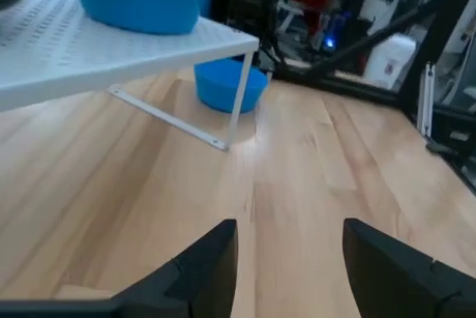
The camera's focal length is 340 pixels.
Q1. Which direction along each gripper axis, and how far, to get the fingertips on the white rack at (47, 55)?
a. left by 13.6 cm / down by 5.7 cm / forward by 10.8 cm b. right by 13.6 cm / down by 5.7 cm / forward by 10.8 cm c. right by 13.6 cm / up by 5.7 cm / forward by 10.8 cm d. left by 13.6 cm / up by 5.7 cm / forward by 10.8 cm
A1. d. left by 13.6 cm / up by 5.7 cm / forward by 10.8 cm

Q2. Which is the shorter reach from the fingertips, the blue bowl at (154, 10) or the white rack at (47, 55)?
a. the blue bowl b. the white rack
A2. b. the white rack

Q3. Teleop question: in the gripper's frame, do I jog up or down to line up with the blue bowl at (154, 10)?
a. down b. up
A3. b. up

